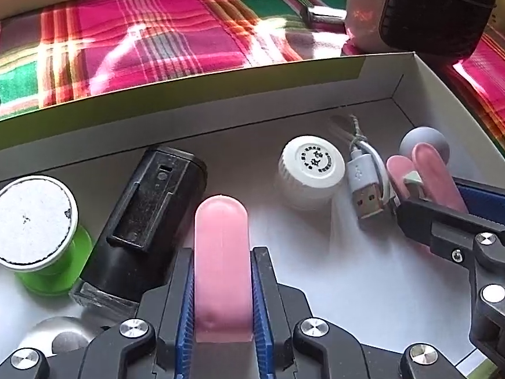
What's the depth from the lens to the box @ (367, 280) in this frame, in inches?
5in

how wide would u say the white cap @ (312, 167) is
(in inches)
1in

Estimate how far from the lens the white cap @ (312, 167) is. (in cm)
14cm

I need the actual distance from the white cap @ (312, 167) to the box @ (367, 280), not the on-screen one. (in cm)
5cm

